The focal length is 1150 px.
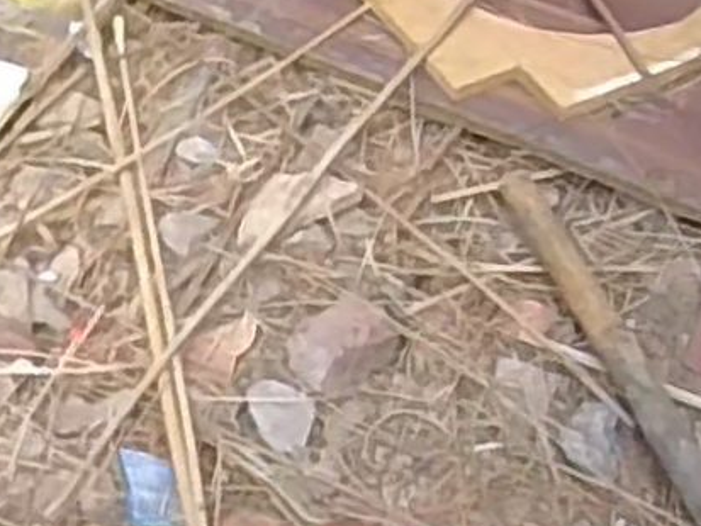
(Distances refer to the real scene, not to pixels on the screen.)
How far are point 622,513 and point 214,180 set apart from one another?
478 mm

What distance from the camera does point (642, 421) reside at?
35.86 inches

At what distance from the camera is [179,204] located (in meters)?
1.076

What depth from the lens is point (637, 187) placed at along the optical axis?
102.2 cm

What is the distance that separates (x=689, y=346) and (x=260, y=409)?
374 mm

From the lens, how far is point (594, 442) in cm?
93.4

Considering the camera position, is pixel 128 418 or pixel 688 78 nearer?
pixel 128 418

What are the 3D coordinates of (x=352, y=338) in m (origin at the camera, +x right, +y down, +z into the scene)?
(0.002, 0.063, 0.967)

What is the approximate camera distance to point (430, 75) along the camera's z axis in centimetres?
110.7

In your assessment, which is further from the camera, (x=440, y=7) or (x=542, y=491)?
(x=440, y=7)

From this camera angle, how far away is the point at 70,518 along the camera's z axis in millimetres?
878

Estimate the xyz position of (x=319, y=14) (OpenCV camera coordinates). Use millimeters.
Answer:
(-32, -262, 1204)

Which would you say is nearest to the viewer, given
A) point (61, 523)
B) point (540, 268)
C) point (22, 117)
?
point (61, 523)

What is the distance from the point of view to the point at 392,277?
41.10 inches

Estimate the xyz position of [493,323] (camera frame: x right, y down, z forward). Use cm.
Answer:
(12.7, 5.3, 102.1)

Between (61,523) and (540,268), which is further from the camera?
(540,268)

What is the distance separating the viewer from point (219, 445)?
3.041 feet

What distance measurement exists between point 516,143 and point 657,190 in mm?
146

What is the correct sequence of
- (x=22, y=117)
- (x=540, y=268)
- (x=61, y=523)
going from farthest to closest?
(x=22, y=117)
(x=540, y=268)
(x=61, y=523)

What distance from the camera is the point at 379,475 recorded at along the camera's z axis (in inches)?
36.48

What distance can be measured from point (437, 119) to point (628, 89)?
187mm

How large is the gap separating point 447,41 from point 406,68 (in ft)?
0.166

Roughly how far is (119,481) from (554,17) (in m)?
0.621
